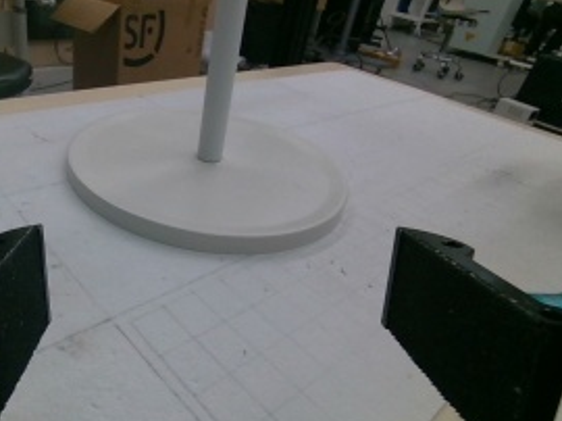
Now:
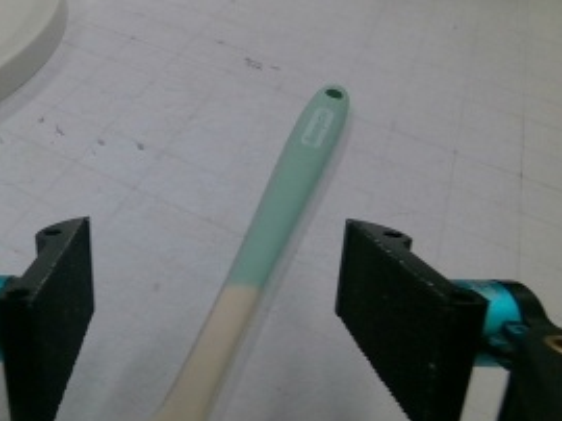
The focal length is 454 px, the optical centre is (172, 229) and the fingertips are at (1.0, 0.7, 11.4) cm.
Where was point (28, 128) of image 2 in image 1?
[324, 264]
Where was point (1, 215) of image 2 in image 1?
[312, 307]
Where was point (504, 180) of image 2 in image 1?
out of view
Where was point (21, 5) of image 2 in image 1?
[322, 194]
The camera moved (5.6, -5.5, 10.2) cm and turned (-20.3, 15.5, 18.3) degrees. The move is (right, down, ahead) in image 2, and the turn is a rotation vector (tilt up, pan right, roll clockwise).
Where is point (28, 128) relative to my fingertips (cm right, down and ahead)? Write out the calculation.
Match in image 1: (324, 264)
Lens distortion: small
Corrected for the turn = (324, 264) rotated by (20.3, -15.5, -18.3) degrees = (178, 73)
Disparity in x = 178 - 28 = 150 px
Pixels from centre = 178 - 172 = 6 px
Depth = (focal length · move right - pixels from centre · move ahead) / disparity = (454 · 5.6 - 6 · 10.2) / 150 = (2542.4 - 61.2) / 150 = 2481.2 / 150 = 16.5 cm
Right of the camera = (x - centre x) · depth / focal length = (28 - 172) · 16.5 / 454 = -5.2 cm
Down from the camera = (y - centre y) · depth / focal length = (128 - 229) · 16.5 / 454 = -3.7 cm
Offset = (right, down, depth) - fingertips = (-5.2, -3.7, 16.5) - (1.0, 0.7, 11.4) = (-6.2, -4.4, 5.1) cm
Between the fingers? no
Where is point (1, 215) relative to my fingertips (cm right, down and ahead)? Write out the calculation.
Match in image 1: (312, 307)
Lens distortion: small
Corrected for the turn = (312, 307) rotated by (20.3, -15.5, -18.3) degrees = (178, 119)
Disparity in x = 178 - 1 = 177 px
Pixels from centre = 178 - 172 = 6 px
Depth = (focal length · move right - pixels from centre · move ahead) / disparity = (454 · 5.6 - 6 · 10.2) / 177 = (2542.4 - 61.2) / 177 = 2481.2 / 177 = 14.0 cm
Right of the camera = (x - centre x) · depth / focal length = (1 - 172) · 14.0 / 454 = -5.3 cm
Down from the camera = (y - centre y) · depth / focal length = (215 - 229) · 14.0 / 454 = -0.4 cm
Offset = (right, down, depth) - fingertips = (-5.3, -0.4, 14.0) - (1.0, 0.7, 11.4) = (-6.3, -1.1, 2.6) cm
Between the fingers? no
